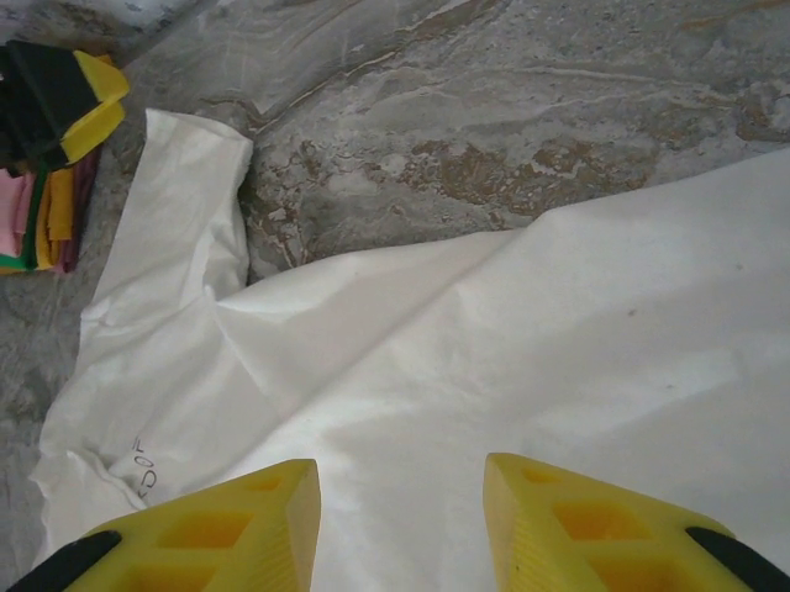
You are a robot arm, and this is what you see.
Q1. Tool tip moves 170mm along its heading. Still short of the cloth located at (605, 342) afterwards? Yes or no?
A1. No.

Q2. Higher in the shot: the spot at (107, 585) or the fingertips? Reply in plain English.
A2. The fingertips are higher in the shot.

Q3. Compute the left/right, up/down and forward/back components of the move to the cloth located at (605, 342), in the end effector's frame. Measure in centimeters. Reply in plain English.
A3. In the gripper's own frame, the offset from the fingertips to the cloth located at (605, 342) is 8.0cm right, 2.3cm down and 9.1cm forward.

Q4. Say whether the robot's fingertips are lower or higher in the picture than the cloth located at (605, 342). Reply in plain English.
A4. The robot's fingertips are lower in the picture.

